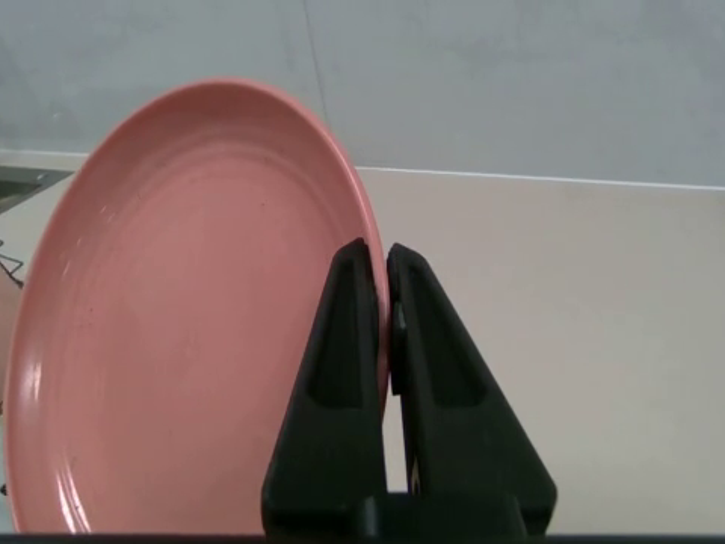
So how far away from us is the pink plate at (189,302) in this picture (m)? 0.164 m
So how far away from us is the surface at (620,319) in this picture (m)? 0.458 m
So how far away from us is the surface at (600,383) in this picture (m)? 0.407 m
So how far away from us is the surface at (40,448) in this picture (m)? 0.170 m
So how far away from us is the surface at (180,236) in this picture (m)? 0.168 m
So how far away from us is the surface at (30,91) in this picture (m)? 1.027 m
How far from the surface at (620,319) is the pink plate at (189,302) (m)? 0.417 m
